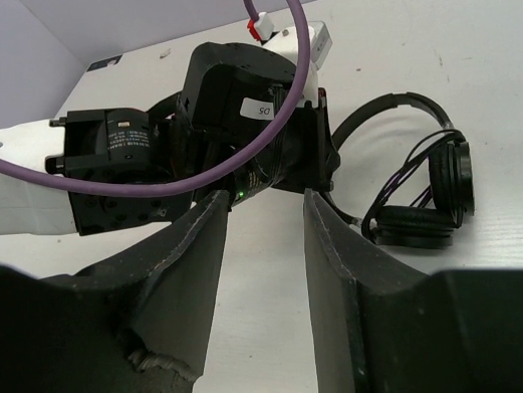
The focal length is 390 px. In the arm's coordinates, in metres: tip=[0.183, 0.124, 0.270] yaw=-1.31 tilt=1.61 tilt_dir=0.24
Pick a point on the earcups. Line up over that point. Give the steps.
Earcups: pixel (453, 176)
Spot straight below the gripper: (400, 365)
Gap right in the image: about 0.084 m
Gap up in the image: about 0.129 m
Image right, in the arm's axes = (cos(yaw), sin(yaw)) = (cos(-1.31), sin(-1.31)) = (0.258, -0.966)
Image up, in the arm's axes = (-sin(yaw), cos(yaw)) = (0.966, 0.258)
Move = gap right * image right + gap up * image up = 0.084 * (0.258, -0.966) + 0.129 * (0.966, 0.258) = (0.146, -0.048) m
Goal = tip + move = (0.183, 0.124) + (0.146, -0.048) = (0.329, 0.076) m
Length of the move = sqrt(0.146^2 + (-0.048)^2) = 0.154 m
Lined up before the move (within 0.02 m)? 0.154 >= 0.02, so no
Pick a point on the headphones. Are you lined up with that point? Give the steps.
Headphones: pixel (431, 183)
Spot straight below the gripper: (400, 365)
Gap right in the image: about 0.065 m
Gap up in the image: about 0.134 m
Image right, in the arm's axes = (cos(yaw), sin(yaw)) = (cos(-1.31), sin(-1.31)) = (0.258, -0.966)
Image up, in the arm's axes = (-sin(yaw), cos(yaw)) = (0.966, 0.258)
Move = gap right * image right + gap up * image up = 0.065 * (0.258, -0.966) + 0.134 * (0.966, 0.258) = (0.146, -0.028) m
Goal = tip + move = (0.183, 0.124) + (0.146, -0.028) = (0.329, 0.096) m
Length of the move = sqrt(0.146^2 + (-0.028)^2) = 0.149 m
Lined up (within 0.02 m)? 0.149 >= 0.02, so no
